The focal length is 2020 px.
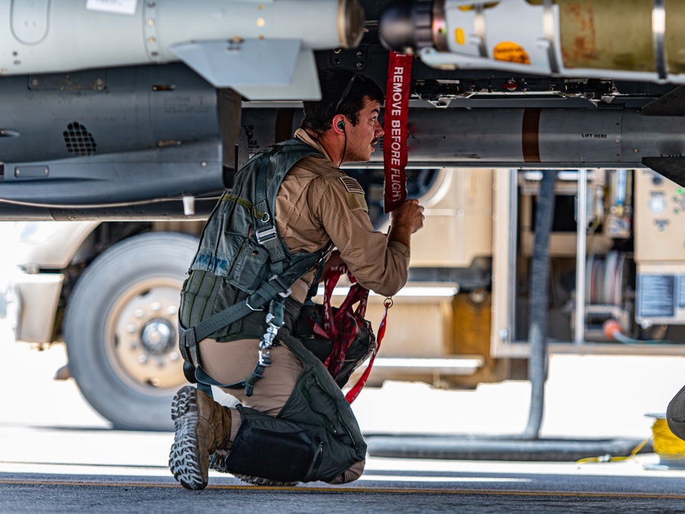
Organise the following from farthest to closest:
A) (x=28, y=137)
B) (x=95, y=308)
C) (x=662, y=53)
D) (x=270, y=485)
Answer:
(x=95, y=308)
(x=270, y=485)
(x=28, y=137)
(x=662, y=53)

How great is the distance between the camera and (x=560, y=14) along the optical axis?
545cm

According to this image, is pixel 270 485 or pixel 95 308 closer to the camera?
pixel 270 485

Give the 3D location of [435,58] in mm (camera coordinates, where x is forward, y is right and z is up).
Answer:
(5728, 264, 561)

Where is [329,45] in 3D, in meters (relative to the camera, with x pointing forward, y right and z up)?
(5.96, -0.04, 0.62)

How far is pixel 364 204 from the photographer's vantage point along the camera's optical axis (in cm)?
727

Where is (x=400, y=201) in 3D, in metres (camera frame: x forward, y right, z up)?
(7.63, 0.22, 0.21)

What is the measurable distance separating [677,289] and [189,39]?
7.62m

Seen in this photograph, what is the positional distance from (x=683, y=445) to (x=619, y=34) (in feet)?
17.3

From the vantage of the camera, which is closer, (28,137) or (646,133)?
(28,137)

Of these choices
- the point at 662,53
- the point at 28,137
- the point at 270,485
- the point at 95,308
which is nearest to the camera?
the point at 662,53

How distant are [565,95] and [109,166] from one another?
7.28 ft

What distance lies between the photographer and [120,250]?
1321cm

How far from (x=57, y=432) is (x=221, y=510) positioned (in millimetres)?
6144

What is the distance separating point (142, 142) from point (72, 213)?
47.0 inches

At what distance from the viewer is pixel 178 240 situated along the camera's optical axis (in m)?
13.2

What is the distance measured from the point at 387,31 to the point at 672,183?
7.51 meters

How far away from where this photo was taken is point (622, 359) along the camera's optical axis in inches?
845

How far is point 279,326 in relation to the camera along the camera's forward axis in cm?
709

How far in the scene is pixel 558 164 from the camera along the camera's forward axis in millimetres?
8582

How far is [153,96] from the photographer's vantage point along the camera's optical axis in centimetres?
631

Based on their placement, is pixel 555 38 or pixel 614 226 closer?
pixel 555 38

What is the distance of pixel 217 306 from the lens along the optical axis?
7.13 metres
